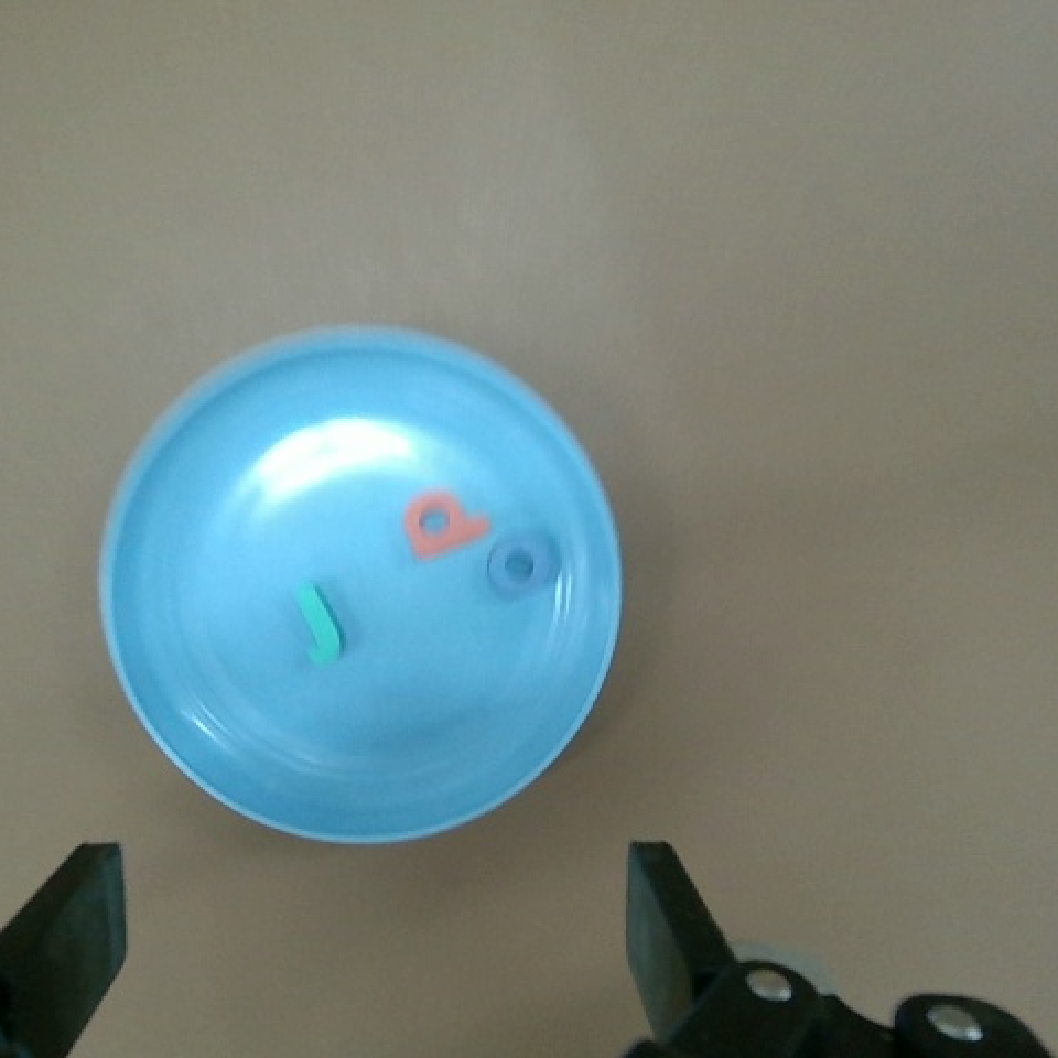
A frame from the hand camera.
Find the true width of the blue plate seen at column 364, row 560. 19.7 centimetres.
